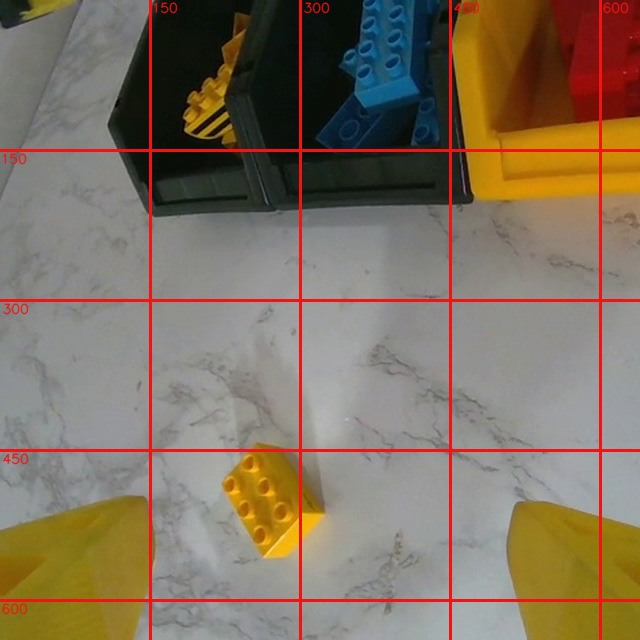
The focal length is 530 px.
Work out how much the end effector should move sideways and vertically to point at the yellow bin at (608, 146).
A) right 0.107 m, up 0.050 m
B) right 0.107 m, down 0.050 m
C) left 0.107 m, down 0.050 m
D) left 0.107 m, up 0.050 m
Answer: A) right 0.107 m, up 0.050 m
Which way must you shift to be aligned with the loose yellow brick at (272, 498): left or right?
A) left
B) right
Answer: A) left
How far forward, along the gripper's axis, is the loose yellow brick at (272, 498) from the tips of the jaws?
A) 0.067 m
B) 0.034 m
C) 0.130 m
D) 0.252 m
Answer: C) 0.130 m
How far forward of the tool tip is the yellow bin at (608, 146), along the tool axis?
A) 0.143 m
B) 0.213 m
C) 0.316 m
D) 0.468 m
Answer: A) 0.143 m
